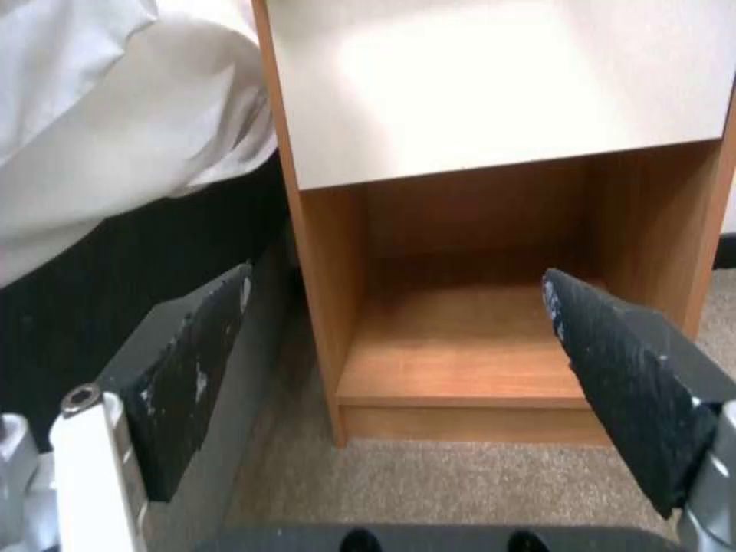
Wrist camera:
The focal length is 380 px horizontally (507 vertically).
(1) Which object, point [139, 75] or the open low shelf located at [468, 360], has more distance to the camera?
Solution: The open low shelf located at [468, 360], by depth.
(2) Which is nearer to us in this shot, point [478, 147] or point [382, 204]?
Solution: Should be point [478, 147].
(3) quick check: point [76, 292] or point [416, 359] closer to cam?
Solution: It's point [76, 292].
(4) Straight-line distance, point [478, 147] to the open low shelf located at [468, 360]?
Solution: I'd say 24.1 cm.
